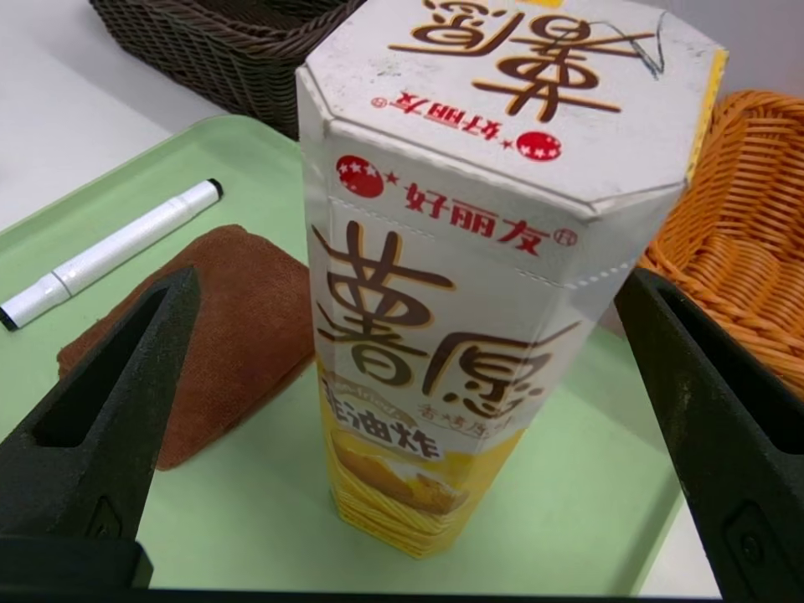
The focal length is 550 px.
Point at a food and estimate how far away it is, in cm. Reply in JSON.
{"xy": [505, 115], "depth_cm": 7.6}
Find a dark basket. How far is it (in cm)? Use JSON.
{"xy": [229, 47], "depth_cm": 32.7}
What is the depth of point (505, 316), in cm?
8.9
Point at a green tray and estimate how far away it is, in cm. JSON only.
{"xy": [244, 530], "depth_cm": 24.3}
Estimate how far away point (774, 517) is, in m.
0.069
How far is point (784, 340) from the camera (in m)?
0.208
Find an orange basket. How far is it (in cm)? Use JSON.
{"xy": [773, 241], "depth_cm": 34.1}
